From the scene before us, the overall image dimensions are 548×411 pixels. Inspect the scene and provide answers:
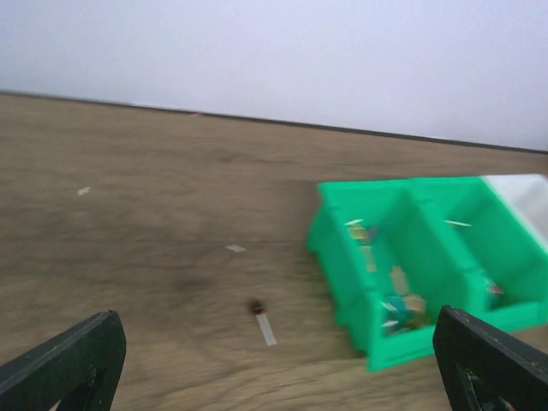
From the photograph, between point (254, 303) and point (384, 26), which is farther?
point (384, 26)

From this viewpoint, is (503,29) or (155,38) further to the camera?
(503,29)

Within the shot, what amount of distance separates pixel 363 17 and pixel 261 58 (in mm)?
151

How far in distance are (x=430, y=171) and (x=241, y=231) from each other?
1.158 feet

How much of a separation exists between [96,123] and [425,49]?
493mm

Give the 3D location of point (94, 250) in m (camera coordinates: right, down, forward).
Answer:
(-0.184, 0.042, 0.336)

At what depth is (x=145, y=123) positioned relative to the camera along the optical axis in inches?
18.63

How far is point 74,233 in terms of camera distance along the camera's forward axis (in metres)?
0.342

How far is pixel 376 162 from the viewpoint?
542 millimetres

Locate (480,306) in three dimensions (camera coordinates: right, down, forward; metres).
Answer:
(0.197, 0.095, 0.322)

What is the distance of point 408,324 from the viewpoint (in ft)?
1.174

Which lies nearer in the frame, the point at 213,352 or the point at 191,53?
the point at 213,352

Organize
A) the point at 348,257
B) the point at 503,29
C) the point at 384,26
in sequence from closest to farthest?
the point at 348,257 → the point at 384,26 → the point at 503,29

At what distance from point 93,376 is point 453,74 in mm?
639

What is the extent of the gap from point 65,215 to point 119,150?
0.115 metres

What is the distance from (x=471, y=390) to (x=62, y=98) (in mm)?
576

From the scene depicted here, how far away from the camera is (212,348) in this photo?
30.3 cm

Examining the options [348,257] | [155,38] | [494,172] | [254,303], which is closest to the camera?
[348,257]

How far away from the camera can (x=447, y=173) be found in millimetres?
570

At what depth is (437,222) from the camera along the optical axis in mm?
360

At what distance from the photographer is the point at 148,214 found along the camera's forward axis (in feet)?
1.240

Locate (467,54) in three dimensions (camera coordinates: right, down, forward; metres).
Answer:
(0.301, -0.245, 0.527)

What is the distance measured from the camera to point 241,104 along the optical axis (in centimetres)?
54.0
